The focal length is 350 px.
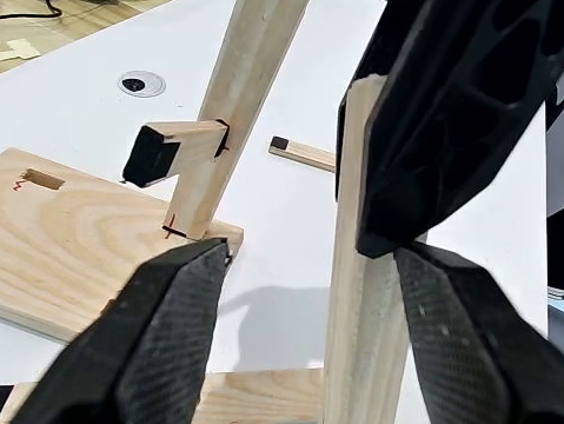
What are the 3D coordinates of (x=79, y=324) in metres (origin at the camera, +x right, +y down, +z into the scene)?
(-0.145, 0.082, 0.266)

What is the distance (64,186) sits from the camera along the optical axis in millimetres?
344

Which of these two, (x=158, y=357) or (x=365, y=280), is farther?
(x=365, y=280)

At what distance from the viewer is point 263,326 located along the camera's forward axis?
310 mm

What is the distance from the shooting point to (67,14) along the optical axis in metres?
0.593

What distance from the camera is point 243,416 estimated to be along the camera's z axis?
24.6 centimetres

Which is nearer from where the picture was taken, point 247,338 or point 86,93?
point 247,338

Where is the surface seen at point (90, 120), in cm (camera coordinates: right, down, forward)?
(-21.8, -10.3, 44.1)

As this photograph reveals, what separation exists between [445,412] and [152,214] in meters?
0.315

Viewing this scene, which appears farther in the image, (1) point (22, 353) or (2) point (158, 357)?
(1) point (22, 353)

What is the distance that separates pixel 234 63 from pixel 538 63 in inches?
7.79

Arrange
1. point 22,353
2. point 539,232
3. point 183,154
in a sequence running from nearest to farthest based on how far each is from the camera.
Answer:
point 183,154
point 22,353
point 539,232

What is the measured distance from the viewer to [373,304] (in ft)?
0.364

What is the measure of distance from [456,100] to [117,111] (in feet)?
1.525

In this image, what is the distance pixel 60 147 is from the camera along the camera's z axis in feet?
1.335

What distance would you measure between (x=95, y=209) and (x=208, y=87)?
165 mm

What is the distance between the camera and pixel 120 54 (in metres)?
0.537

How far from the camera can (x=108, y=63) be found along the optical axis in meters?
0.520

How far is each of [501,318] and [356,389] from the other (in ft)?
0.263

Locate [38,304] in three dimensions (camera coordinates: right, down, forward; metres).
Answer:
(-0.175, 0.068, 0.271)

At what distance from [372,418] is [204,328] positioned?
0.082m

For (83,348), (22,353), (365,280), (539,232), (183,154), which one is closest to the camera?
(83,348)

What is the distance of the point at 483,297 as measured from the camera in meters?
0.061
